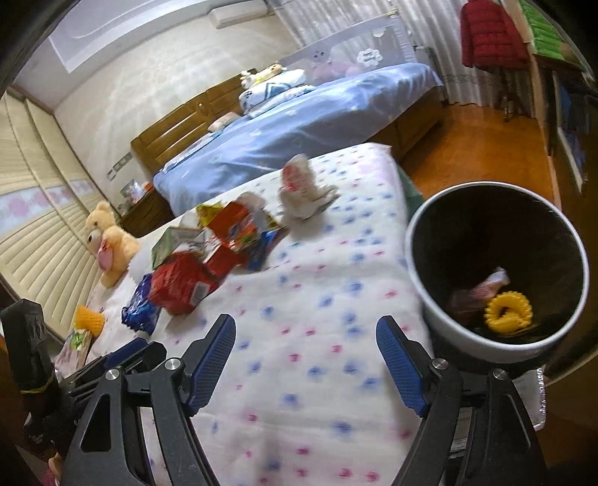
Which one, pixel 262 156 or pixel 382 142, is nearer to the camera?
pixel 262 156

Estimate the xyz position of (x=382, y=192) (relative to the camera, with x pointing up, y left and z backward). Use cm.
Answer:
(7.1, -8.7, -23.7)

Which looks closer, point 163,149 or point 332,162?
point 332,162

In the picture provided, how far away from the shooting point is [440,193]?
222 millimetres

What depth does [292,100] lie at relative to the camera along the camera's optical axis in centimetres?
140.3

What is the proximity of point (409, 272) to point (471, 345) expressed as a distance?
0.08 meters

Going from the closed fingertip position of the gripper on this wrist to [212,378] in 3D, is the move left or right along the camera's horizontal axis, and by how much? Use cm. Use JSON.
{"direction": "left", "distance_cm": 3.8}

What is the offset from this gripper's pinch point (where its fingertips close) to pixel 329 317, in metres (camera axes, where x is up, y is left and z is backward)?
(-0.008, -0.018, -0.036)

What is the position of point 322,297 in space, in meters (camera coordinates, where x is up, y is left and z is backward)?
(-0.032, -0.015, -0.180)

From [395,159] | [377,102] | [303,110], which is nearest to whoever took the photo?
[303,110]

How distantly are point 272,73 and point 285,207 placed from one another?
74.66 inches

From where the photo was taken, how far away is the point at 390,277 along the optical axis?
163 mm

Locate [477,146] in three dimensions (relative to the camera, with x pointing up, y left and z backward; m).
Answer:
(0.672, -1.060, -0.983)

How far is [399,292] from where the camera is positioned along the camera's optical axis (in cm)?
15.3

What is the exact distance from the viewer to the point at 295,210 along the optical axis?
0.24 meters

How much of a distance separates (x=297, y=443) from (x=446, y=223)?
0.865ft

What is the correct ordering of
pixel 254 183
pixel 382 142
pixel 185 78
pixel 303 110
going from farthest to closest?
pixel 185 78 > pixel 382 142 > pixel 303 110 > pixel 254 183

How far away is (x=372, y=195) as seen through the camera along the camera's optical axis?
9.39 inches

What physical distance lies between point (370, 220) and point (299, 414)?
0.18 metres

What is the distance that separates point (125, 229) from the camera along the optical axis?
175.9cm

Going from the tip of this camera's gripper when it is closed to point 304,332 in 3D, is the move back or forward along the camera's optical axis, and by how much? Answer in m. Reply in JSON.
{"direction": "forward", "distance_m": 0.036}

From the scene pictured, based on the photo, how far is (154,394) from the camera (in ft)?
0.17

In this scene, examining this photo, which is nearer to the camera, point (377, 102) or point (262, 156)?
point (262, 156)

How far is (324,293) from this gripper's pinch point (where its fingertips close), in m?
0.06

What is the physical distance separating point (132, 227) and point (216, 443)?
2.37 m

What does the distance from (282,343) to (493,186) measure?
0.28 meters

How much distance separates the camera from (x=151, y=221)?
191.0cm
